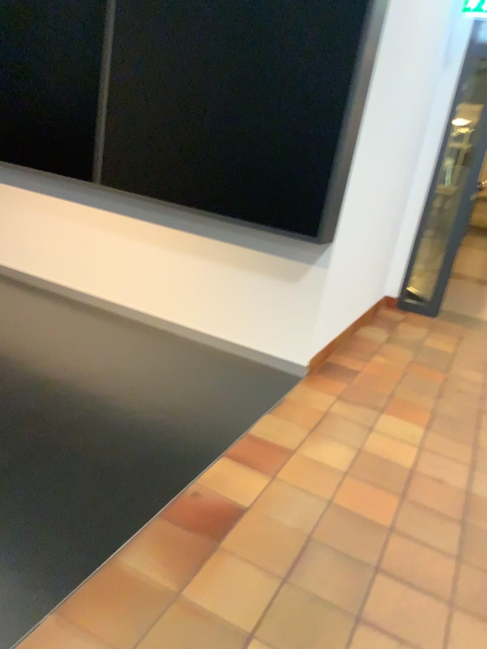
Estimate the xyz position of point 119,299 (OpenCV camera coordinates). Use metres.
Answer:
(-0.86, -0.13, 3.78)

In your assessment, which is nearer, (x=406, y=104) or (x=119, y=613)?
(x=119, y=613)

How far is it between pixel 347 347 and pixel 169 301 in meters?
1.45

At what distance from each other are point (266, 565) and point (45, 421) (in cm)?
121

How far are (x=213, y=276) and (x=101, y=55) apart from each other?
146cm

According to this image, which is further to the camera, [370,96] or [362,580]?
[370,96]

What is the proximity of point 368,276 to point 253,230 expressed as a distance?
1.75 m

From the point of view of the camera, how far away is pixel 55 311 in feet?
12.5

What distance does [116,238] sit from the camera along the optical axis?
12.1ft

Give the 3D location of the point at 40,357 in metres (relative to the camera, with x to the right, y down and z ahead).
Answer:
(-1.16, 0.23, 3.08)

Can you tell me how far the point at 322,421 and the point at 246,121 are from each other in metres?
1.65

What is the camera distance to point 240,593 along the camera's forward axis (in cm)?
168

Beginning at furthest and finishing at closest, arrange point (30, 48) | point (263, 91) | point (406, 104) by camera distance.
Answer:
point (406, 104)
point (30, 48)
point (263, 91)

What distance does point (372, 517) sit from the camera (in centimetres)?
217

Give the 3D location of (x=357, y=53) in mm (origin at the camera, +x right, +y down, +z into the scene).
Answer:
(586, -1348, 2750)

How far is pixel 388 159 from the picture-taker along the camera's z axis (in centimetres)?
408

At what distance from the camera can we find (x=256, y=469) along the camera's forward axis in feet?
7.76

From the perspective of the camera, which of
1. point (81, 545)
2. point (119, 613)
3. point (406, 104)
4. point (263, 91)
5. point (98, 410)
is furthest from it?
point (406, 104)

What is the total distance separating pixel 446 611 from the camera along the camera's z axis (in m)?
1.76

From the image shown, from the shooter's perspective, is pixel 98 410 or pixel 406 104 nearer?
pixel 98 410

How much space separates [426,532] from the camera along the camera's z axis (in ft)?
7.02

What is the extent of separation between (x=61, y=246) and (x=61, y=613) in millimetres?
2898

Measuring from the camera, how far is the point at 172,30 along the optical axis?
2957 millimetres
